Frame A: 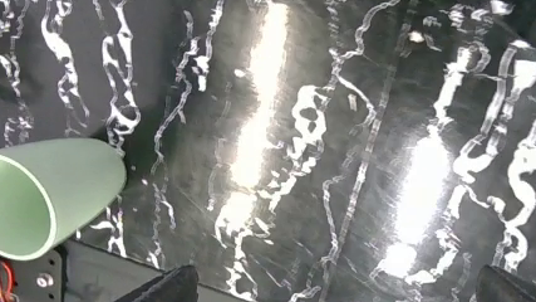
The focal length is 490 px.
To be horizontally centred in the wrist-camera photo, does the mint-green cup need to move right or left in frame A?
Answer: Right.
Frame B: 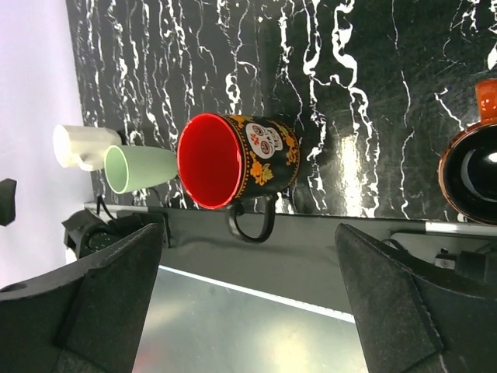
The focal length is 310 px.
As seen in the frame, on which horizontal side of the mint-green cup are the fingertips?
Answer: Right.
